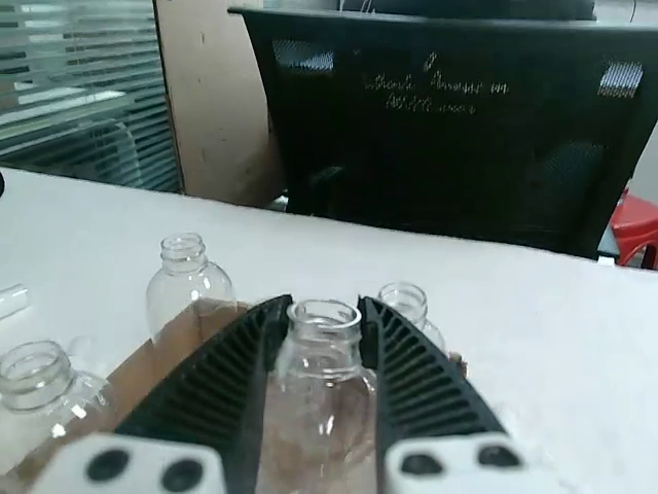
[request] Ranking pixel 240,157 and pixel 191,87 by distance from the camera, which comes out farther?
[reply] My answer is pixel 240,157.
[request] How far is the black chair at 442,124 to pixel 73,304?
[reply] ~0.417 metres
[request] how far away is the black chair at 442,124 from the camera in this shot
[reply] Depth: 0.538 metres.
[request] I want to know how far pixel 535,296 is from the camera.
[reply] Close to 0.397 metres.
